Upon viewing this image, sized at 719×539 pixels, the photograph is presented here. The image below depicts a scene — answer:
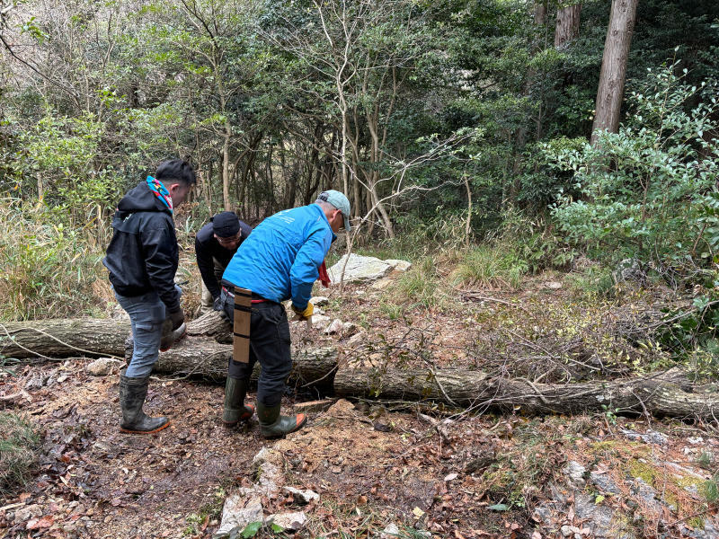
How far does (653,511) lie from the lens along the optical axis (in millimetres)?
2273

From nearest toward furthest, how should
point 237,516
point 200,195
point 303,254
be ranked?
point 237,516 → point 303,254 → point 200,195

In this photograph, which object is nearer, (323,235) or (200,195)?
(323,235)

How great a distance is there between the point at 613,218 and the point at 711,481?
9.85 ft

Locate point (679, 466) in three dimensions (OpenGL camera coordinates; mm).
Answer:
(1742, -1075, -2561)

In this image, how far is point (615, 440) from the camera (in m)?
2.85

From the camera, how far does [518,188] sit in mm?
8992

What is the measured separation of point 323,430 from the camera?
3.19 metres

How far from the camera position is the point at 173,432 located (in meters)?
3.38

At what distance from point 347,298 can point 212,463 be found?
11.3ft

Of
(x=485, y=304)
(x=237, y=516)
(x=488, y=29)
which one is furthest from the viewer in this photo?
(x=488, y=29)

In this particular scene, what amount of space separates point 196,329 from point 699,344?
14.0 feet

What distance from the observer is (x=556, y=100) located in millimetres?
8688

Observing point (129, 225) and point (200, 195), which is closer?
point (129, 225)

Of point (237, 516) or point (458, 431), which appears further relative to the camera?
point (458, 431)

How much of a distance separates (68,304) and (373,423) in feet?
12.5

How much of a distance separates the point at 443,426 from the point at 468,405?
1.14 feet

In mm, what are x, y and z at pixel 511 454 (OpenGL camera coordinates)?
(884, -1071, -2725)

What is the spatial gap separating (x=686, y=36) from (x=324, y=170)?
8352 millimetres

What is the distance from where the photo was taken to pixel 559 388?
10.9 ft

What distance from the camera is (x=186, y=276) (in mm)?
6121

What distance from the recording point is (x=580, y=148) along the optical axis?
7.85 m

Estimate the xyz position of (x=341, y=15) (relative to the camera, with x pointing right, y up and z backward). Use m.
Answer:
(-0.34, 4.65, -8.60)
